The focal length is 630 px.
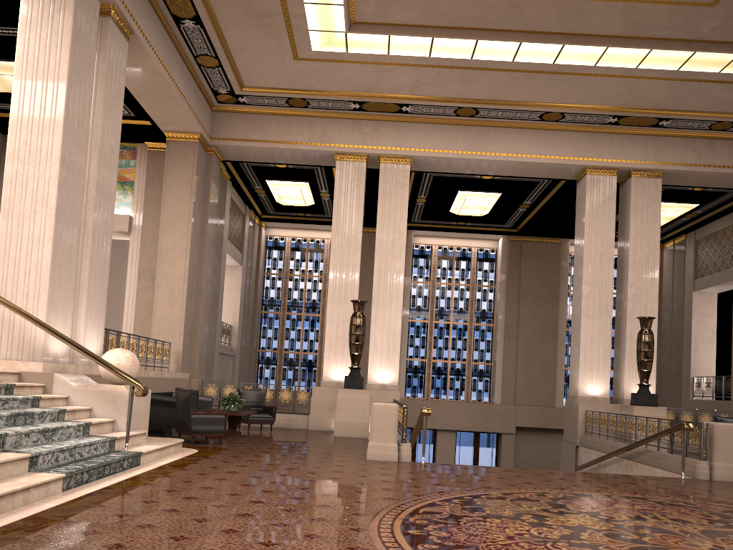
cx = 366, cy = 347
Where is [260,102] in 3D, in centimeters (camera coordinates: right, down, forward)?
(-238, -549, 1415)

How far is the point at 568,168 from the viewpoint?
48.1 ft

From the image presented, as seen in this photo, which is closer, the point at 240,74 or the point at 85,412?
the point at 85,412

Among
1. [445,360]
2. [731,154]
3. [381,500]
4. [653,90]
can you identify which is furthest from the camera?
[445,360]

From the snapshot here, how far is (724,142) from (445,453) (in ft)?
38.4

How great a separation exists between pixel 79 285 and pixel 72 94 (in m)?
2.54

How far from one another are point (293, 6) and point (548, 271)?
13249 mm

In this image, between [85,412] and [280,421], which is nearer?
[85,412]

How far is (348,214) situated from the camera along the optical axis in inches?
570

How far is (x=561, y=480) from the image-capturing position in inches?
309

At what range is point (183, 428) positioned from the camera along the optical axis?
955cm

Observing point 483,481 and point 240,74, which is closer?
point 483,481

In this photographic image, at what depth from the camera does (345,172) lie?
14.6 m

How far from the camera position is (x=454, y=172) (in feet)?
50.5

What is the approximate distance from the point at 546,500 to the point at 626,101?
1030 centimetres

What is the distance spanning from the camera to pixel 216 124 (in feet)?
47.4

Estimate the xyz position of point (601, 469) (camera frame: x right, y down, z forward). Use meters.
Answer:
(4.63, 2.40, 12.42)

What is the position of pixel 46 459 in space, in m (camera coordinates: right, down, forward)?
(-2.83, 0.99, 5.58)

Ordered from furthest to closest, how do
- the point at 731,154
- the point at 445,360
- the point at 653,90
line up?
the point at 445,360, the point at 731,154, the point at 653,90

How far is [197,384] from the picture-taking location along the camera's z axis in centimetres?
1428

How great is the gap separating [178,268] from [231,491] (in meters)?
8.96

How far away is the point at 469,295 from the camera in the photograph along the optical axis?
71.3 ft

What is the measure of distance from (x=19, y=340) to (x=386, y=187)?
29.4 ft
